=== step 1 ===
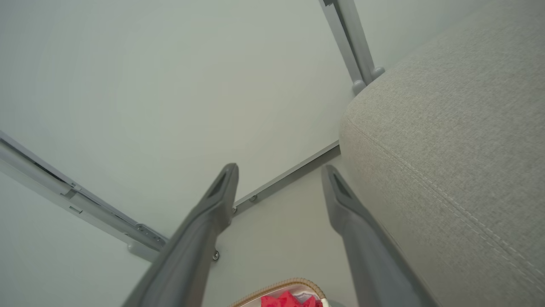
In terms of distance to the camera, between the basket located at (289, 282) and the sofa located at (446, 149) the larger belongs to the basket.
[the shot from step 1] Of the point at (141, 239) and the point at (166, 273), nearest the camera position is the point at (166, 273).
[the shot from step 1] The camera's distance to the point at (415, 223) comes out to 23.8 centimeters.
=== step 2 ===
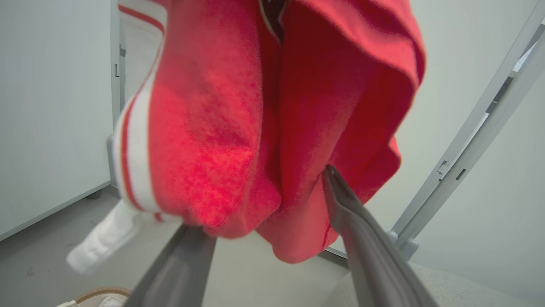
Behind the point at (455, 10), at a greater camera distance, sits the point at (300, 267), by 28.3 centimeters.
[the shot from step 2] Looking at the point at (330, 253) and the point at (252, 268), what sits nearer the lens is the point at (252, 268).
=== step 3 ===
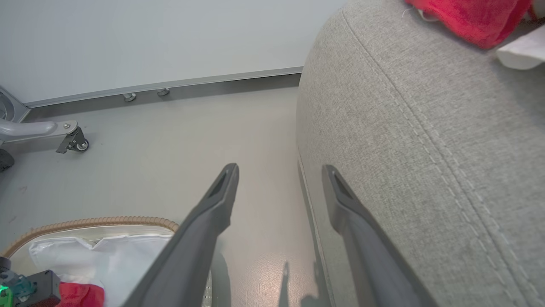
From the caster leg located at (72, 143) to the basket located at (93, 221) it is 37.3 centimeters.
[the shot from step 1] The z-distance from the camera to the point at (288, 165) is 78.4 centimeters.
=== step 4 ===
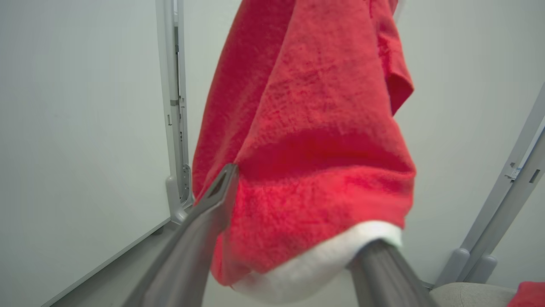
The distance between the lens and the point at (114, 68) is 48.6 centimeters.
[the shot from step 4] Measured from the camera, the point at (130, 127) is 56.3 centimeters away.
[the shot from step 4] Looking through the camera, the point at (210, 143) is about 14.4 centimeters away.
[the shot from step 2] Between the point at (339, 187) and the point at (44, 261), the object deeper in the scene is the point at (44, 261).
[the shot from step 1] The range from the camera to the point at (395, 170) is 26.5 centimeters.
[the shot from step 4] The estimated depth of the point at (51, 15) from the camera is 35.5 centimeters.
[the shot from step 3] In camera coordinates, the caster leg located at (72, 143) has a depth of 52.0 centimeters.
